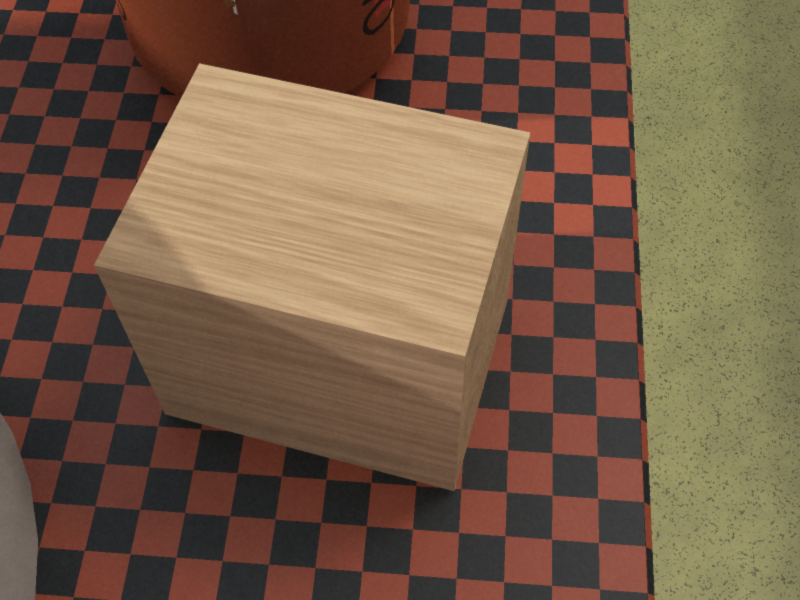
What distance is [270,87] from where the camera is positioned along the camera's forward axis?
0.723 feet

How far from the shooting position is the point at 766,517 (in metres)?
1.106

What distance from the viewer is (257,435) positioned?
9.75 inches

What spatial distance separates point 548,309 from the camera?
267 mm

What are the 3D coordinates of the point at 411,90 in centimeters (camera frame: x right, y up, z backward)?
(0.3, 6.1, -30.6)

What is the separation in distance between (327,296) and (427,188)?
3.1cm

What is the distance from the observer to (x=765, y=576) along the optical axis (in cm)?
107.4

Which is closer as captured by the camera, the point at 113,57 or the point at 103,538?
the point at 103,538

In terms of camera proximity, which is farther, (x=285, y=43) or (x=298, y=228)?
(x=285, y=43)

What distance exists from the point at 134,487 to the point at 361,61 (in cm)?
13.0

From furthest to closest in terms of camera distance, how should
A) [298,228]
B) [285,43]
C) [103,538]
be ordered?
[285,43] > [103,538] > [298,228]

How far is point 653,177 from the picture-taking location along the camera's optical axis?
1341mm

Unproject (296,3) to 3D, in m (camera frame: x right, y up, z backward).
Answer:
(-0.026, 0.074, -0.263)

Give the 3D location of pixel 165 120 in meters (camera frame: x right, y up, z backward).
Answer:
(-0.067, 0.051, -0.301)

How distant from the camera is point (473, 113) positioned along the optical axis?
301mm

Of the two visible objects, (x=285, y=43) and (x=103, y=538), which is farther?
(x=285, y=43)

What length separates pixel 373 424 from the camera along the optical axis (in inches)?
8.79

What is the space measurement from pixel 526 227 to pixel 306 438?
0.084 meters

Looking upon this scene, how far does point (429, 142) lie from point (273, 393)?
0.204 feet

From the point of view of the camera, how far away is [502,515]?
239 mm

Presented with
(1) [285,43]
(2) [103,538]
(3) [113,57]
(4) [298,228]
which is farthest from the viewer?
(3) [113,57]

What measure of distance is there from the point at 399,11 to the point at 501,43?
35 millimetres
